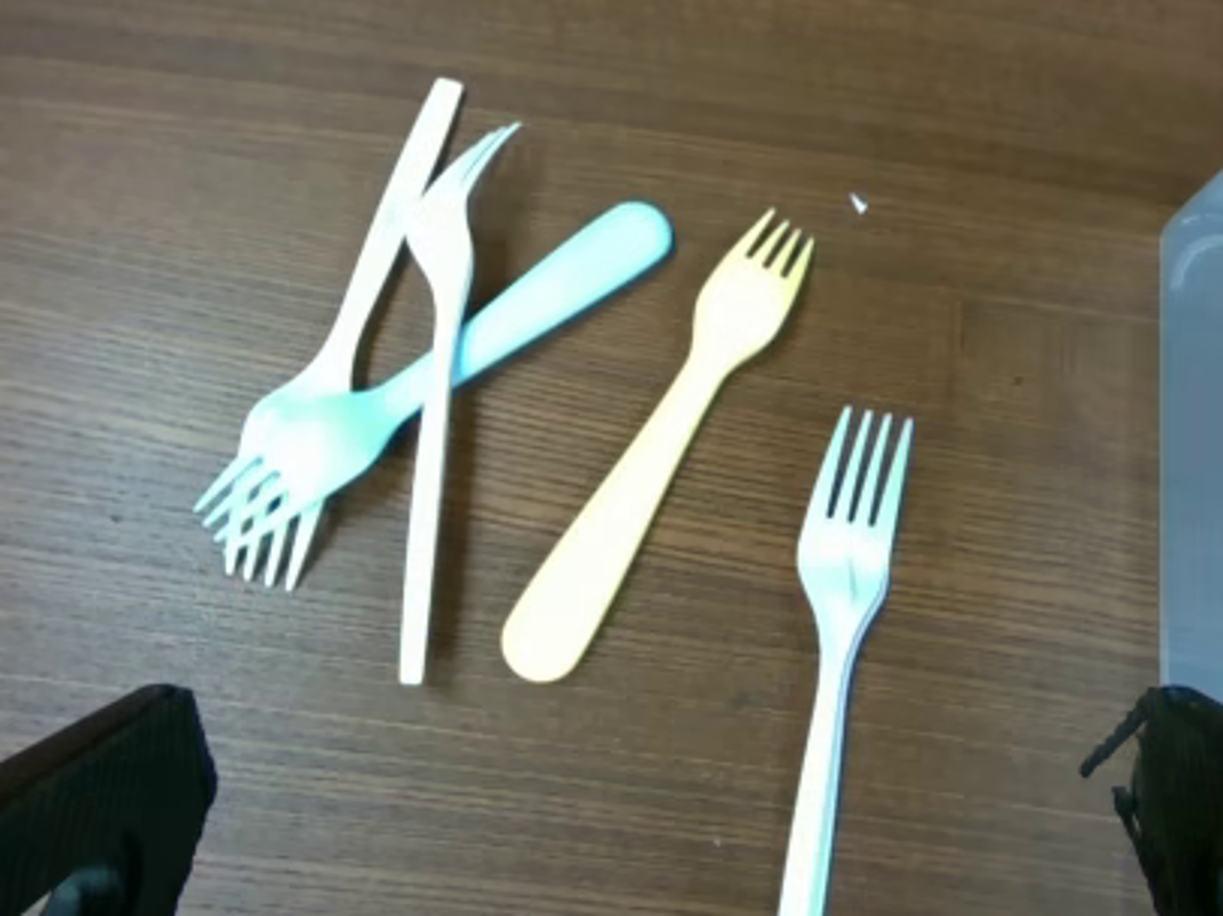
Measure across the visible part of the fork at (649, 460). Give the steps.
Actual span ≈ 15.7 cm
Endpoints: (522, 672), (789, 228)
Span in pixels = √((789 - 522)² + (672 - 228)²) = 518 px
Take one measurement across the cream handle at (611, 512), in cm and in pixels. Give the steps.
Actual span ≈ 10.4 cm
Endpoints: (525, 677), (694, 354)
Span in pixels = √((694 - 525)² + (677 - 354)²) = 365 px
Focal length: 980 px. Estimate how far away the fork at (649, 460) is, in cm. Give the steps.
Distance = focal length × actual span / span in pixels = 980 × 15.7 / 518 = 29.7 cm
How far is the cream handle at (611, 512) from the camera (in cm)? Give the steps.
Distance = focal length × actual span / span in pixels = 980 × 10.4 / 365 = 27.9 cm
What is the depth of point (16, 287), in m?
0.286
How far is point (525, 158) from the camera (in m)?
0.315
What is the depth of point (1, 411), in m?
0.274
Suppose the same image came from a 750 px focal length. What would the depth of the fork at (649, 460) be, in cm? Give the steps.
Distance = focal length × actual span / span in pixels = 750 × 15.7 / 518 = 22.7 cm
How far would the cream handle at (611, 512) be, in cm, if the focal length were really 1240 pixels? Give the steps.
Distance = focal length × actual span / span in pixels = 1240 × 10.4 / 365 = 35.3 cm
